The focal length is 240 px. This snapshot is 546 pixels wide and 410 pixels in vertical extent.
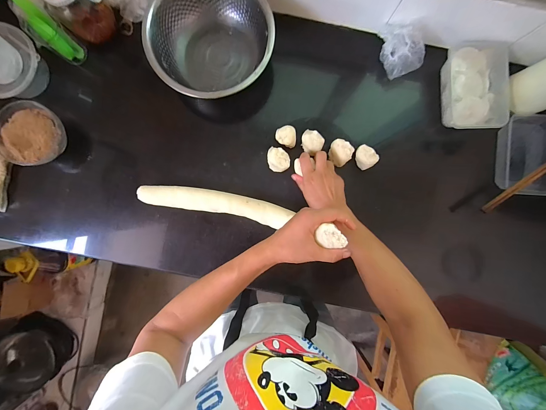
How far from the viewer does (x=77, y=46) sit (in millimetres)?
477

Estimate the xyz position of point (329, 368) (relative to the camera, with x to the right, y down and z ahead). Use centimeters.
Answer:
(6.5, 18.6, 26.8)

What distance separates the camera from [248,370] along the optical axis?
248mm

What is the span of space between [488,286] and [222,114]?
1386 mm

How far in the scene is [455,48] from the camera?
45.9 centimetres

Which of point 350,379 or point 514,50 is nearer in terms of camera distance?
point 350,379

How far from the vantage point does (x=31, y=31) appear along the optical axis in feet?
1.499

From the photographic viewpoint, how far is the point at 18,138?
0.446m

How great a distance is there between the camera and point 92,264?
1.163 m

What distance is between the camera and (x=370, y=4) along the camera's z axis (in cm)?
44.0

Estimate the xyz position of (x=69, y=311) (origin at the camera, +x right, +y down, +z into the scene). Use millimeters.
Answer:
(-938, 489, 1087)

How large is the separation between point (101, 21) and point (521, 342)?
160.1 centimetres

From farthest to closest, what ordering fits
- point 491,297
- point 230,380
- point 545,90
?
point 491,297 > point 545,90 > point 230,380

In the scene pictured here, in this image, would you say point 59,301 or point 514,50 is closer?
point 514,50

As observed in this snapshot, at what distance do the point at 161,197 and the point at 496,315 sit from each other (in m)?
1.403

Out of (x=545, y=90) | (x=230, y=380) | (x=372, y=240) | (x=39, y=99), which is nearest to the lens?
(x=230, y=380)

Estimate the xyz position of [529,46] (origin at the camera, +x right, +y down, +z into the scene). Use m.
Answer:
(0.489, -0.303, 0.449)

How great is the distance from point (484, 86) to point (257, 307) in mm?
634

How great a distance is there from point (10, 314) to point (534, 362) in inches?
77.03

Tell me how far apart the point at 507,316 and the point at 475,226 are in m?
0.418

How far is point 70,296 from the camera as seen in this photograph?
1.104 metres

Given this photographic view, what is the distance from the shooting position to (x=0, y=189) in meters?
0.485

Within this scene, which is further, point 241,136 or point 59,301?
point 59,301
